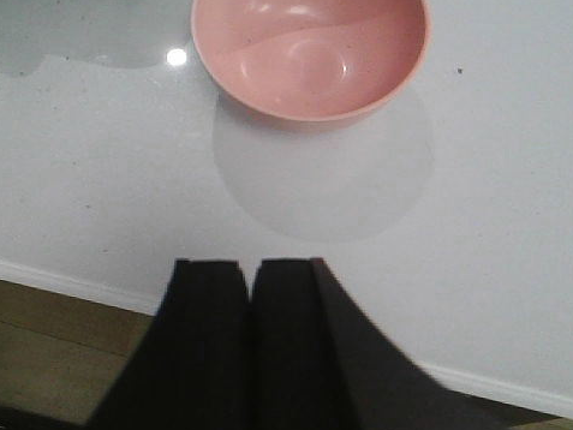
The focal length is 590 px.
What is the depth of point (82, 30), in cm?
40.5
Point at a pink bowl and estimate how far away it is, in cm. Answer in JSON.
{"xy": [310, 17], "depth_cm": 38.8}
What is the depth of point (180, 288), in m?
0.096
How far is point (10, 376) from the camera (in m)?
1.065
